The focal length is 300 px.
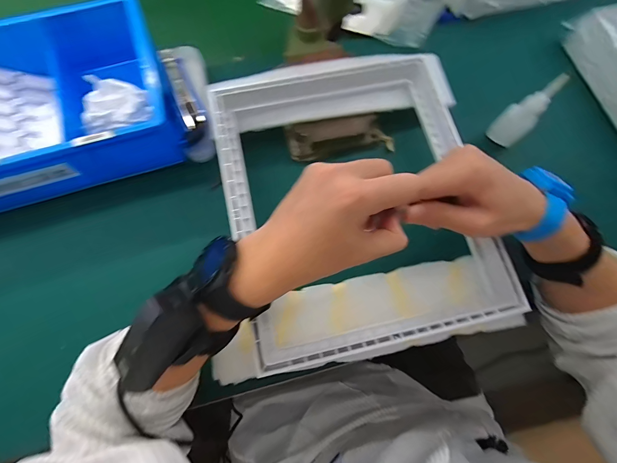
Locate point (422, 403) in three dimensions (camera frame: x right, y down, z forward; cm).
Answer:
(18.2, 27.5, 48.1)

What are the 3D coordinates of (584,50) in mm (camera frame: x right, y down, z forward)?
(399, -262, 436)

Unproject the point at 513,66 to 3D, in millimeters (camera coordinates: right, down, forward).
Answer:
(342, -276, 504)

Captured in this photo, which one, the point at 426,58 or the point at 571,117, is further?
the point at 571,117

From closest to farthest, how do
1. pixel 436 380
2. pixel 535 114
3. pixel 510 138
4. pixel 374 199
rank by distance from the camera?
pixel 374 199
pixel 535 114
pixel 510 138
pixel 436 380

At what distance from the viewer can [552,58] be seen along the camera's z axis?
472 mm

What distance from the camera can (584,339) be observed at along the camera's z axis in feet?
1.040

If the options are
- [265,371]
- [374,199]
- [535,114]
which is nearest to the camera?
[374,199]

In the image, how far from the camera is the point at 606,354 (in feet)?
1.002

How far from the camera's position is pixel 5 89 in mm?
385

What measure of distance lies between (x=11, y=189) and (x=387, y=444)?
0.556m

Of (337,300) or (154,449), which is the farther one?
(337,300)

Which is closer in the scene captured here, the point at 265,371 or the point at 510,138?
the point at 265,371

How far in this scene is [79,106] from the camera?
0.381 meters

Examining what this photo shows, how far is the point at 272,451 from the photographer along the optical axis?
487 mm

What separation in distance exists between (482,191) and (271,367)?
9.43 inches

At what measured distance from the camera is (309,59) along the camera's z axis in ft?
1.361

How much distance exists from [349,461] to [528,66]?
0.647 meters

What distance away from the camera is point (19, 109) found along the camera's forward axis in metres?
0.386

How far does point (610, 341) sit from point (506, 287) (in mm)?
112

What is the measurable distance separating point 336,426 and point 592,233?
1.366 feet

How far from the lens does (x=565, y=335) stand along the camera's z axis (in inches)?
12.81
